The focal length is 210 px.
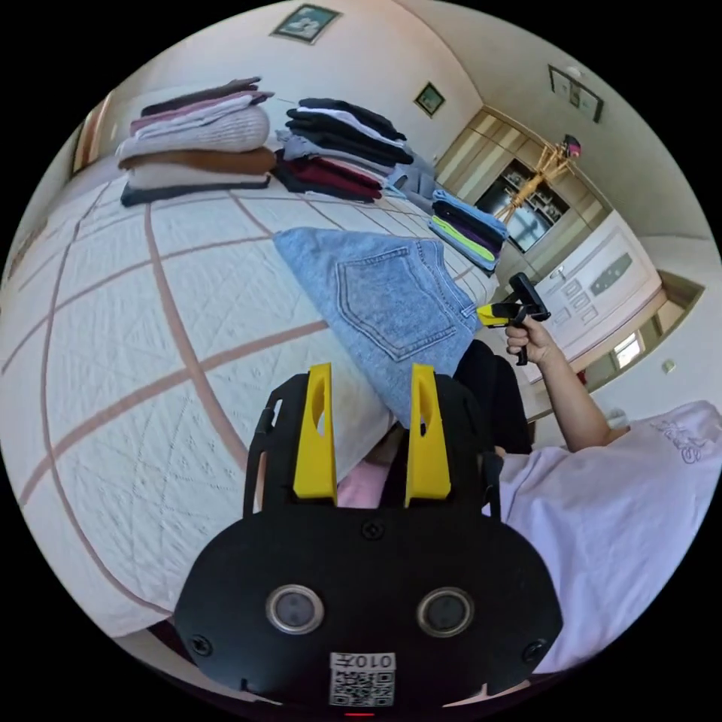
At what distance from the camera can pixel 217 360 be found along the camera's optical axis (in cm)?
18.1

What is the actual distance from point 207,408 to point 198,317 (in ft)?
0.353

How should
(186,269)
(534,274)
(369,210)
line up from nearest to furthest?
(186,269), (369,210), (534,274)

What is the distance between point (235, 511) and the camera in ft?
0.433

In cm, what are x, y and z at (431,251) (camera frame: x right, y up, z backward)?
(14.1, 24.1, -38.6)

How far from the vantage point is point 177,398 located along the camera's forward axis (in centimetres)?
14.4

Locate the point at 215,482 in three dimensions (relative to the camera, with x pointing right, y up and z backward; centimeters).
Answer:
(-12.3, -9.5, -13.5)

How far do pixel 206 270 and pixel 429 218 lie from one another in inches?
54.19

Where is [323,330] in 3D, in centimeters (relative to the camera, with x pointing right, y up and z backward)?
(-5.0, 4.8, -26.5)

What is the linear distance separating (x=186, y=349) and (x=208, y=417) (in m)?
0.076

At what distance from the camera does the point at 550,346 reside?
352 mm

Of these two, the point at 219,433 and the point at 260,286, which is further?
the point at 260,286

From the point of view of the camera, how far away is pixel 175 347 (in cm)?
16.1

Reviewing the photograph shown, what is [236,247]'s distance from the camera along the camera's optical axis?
0.896ft

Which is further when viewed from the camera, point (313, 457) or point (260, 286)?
point (260, 286)

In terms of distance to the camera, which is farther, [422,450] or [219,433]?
[219,433]

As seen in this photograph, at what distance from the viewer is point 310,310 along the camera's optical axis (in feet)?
0.888

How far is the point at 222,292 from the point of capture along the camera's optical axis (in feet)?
0.724

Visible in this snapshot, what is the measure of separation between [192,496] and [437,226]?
1300mm

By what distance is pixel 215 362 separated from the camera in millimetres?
179

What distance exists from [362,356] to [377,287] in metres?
0.126

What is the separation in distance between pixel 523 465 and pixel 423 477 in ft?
1.058

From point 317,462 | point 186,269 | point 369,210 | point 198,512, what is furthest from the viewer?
point 369,210
